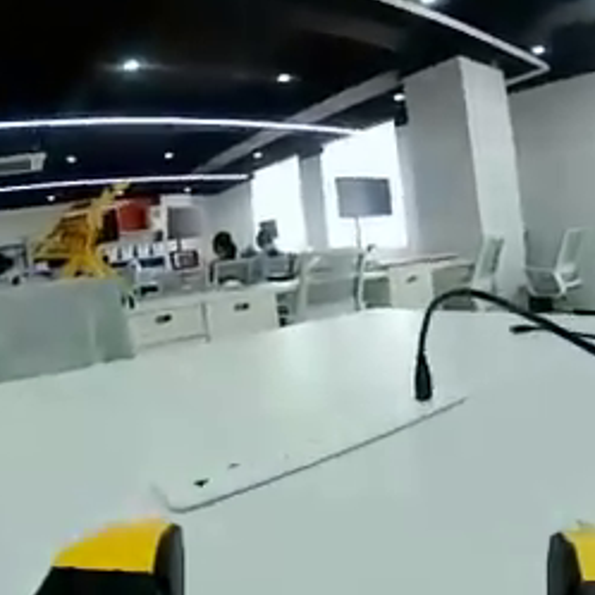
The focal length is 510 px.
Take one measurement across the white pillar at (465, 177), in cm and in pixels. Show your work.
Real size ≈ 95.9 cm
Endpoints: (412, 183), (517, 172)
Size in the image = sqrt((517 - 412)^2 + (183 - 172)^2) = 106 px
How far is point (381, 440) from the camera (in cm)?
38.8
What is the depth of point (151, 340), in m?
2.130
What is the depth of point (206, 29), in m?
3.377
